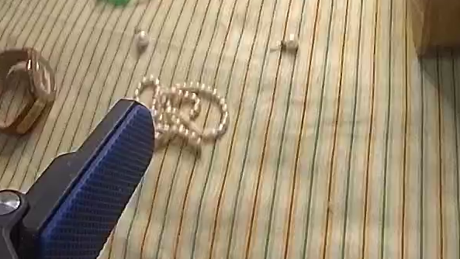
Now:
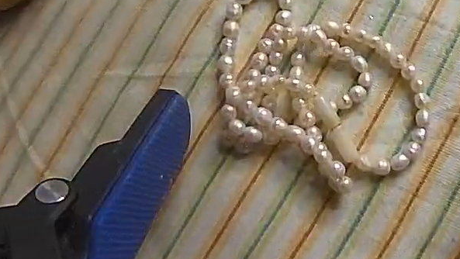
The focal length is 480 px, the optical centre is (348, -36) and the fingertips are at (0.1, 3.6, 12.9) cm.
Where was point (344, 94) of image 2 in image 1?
[191, 110]
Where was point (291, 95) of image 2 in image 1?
[169, 115]
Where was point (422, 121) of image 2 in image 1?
[225, 111]
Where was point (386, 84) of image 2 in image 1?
[207, 101]
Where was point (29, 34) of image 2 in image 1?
[40, 141]
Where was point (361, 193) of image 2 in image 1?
[209, 148]
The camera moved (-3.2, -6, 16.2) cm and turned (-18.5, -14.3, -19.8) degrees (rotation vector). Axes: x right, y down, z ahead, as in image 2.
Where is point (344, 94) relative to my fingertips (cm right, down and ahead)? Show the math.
Same point in image 1: (191, 110)
Lens distortion: noticeable, but triangulation still works here
With the camera's turn undone = (191, 110) rotated by (18.5, 14.3, 19.8) degrees = (306, -87)
Disparity in y = -87 - 94 = -181 px
Pixels from centre = -87 - (-36) = -51 px
Depth = (focal length × move down - pixels from centre × move ahead) / disparity = (480 × (-6) - (-51) × 16.2) / (-181) = (-2880 - (-826.2)) / (-181) = -2053.8 / (-181) = 11.3 cm
Right of the camera = (x - centre x) × depth / focal length = (344 - 348) × 11.3 / 480 = -0.1 cm
Down from the camera = (y - centre y) × depth / focal length = (94 - (-36)) × 11.3 / 480 = 3.1 cm
Offset = (right, down, depth) - fingertips = (-0.1, 3.1, 11.3) - (0.1, 3.6, 12.9) = (-0.2, -0.5, -1.6) cm
Between the fingers? yes
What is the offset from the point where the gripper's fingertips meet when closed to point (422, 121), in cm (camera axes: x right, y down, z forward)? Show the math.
Same point in image 1: (225, 111)
Lens distortion: noticeable, but triangulation still works here
With the camera's turn undone = (225, 111) rotated by (18.5, 14.3, 19.8) degrees = (335, -75)
Disparity in y = -75 - 121 = -196 px
Pixels from centre = -75 - (-36) = -39 px
Depth = (focal length × move down - pixels from centre × move ahead) / disparity = (480 × (-6) - (-39) × 16.2) / (-196) = (-2880 - (-631.8)) / (-196) = -2248.2 / (-196) = 11.5 cm
Right of the camera ≈ 1.9 cm
Down from the camera ≈ 3.9 cm
Offset = (right, down, depth) - fingertips = (1.9, 3.9, 11.5) - (0.1, 3.6, 12.9) = (1.8, 0.3, -1.4) cm
Between the fingers? yes
